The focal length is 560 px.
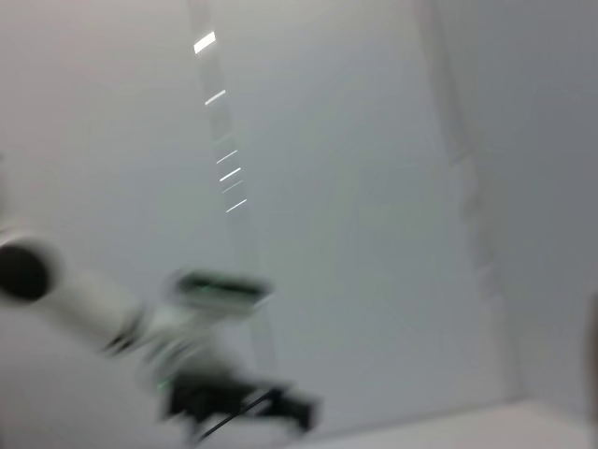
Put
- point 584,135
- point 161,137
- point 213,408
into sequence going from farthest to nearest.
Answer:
point 161,137
point 584,135
point 213,408

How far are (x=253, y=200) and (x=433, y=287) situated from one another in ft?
1.044

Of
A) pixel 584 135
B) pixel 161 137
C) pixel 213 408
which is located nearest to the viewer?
pixel 213 408

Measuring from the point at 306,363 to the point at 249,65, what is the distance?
46.6 cm

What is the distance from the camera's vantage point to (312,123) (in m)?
0.897

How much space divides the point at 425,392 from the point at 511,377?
14.8 centimetres

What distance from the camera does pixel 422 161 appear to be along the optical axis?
929 mm

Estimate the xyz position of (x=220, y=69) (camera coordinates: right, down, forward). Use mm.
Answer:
(-129, -238, 866)

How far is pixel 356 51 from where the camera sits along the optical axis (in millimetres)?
925

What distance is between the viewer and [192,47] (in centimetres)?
86.1

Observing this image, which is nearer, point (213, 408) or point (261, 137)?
point (213, 408)

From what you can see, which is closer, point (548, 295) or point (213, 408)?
point (213, 408)

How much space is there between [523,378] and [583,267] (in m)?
0.243

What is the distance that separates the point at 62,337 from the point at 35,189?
0.207m

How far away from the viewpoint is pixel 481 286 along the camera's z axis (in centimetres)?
92.9

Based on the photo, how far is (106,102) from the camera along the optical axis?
81.8 centimetres

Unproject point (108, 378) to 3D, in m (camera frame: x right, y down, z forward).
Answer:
(-0.275, 0.213, 0.797)

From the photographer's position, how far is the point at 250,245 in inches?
33.75

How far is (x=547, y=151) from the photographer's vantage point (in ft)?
2.503

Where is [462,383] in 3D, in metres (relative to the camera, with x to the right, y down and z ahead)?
(0.248, 0.249, 0.902)

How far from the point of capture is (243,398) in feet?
1.788

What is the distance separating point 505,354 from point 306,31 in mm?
612
